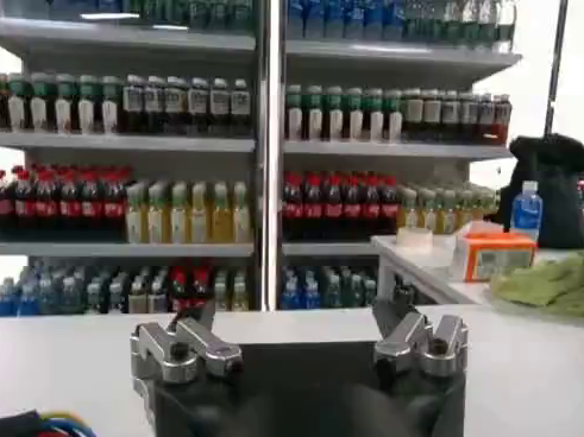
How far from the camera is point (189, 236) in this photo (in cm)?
135.5

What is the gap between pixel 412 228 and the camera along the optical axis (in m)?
1.198

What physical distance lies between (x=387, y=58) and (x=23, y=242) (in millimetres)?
1382

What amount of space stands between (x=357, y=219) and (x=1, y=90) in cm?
125.4

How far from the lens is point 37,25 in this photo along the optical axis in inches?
48.38

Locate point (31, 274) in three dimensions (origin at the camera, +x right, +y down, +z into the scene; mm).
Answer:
(-975, 211, 1443)

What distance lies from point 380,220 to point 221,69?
846 millimetres

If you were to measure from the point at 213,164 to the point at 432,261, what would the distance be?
1.023 metres

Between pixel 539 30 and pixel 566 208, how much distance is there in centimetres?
119.1

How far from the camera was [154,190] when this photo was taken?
1.330 m

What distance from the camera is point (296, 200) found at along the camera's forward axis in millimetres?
1397

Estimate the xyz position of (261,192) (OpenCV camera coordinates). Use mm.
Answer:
(-98, -79, 1238)

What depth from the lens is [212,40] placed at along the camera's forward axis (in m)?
1.312

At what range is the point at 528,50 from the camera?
1.921 meters

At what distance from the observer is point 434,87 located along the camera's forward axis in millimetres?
1729

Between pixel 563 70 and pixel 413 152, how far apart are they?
1271 mm

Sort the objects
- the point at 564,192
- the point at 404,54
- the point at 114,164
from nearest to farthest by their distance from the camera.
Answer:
the point at 564,192
the point at 404,54
the point at 114,164

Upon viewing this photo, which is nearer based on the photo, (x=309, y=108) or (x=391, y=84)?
(x=309, y=108)

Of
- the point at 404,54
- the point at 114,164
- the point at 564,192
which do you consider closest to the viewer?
the point at 564,192

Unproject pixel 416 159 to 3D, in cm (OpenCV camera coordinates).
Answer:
(55.8, -26.3, 177.3)

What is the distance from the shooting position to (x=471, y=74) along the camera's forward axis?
160.7 cm

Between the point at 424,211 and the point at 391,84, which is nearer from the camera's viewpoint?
the point at 424,211

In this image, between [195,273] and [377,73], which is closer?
[195,273]
